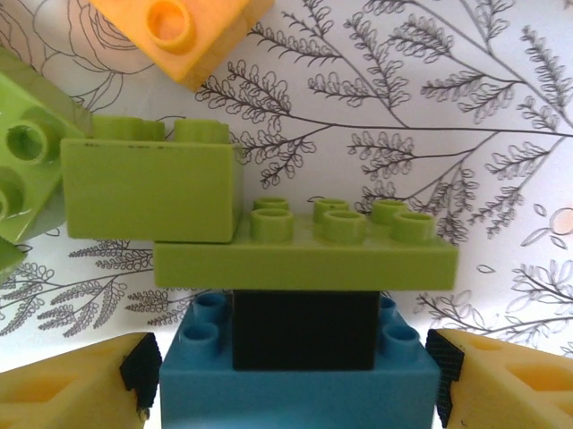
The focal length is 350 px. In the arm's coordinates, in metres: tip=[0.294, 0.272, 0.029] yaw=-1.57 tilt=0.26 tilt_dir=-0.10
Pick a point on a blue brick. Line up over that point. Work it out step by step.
Blue brick: pixel (295, 393)
Spot straight below the gripper: (293, 347)
Offset right in the picture ≈ -0.001 m
Offset up in the picture ≈ 0.002 m
Picture right, in the arm's axes = (cos(yaw), sin(yaw)) = (cos(-1.57), sin(-1.57)) = (0.001, -1.000)
Picture up, in the arm's axes = (-sin(yaw), cos(yaw)) = (1.000, 0.001)
Move = offset right × picture right + offset up × picture up = -0.001 × (0.001, -1.000) + 0.002 × (1.000, 0.001) = (0.002, 0.001) m
Goal = tip + move = (0.294, 0.272) + (0.002, 0.001) = (0.296, 0.273) m
Length of the move = √(0.002² + 0.001²) = 0.002 m
Lined up already (within 0.02 m)? 0.002 < 0.02, so yes
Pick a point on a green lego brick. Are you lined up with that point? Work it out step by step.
Green lego brick: pixel (304, 263)
Spot straight below the gripper: (293, 347)
Offset right in the picture ≈ 0.001 m
Offset up in the picture ≈ 0.030 m
Picture right, in the arm's axes = (cos(yaw), sin(yaw)) = (cos(-1.57), sin(-1.57)) = (0.001, -1.000)
Picture up, in the arm's axes = (-sin(yaw), cos(yaw)) = (1.000, 0.001)
Move = offset right × picture right + offset up × picture up = 0.001 × (0.001, -1.000) + 0.030 × (1.000, 0.001) = (0.030, -0.001) m
Goal = tip + move = (0.294, 0.272) + (0.030, -0.001) = (0.324, 0.271) m
Length of the move = √(0.030² + (-0.001)²) = 0.030 m
Lined up (within 0.02 m)? 0.030 ≥ 0.02, so no
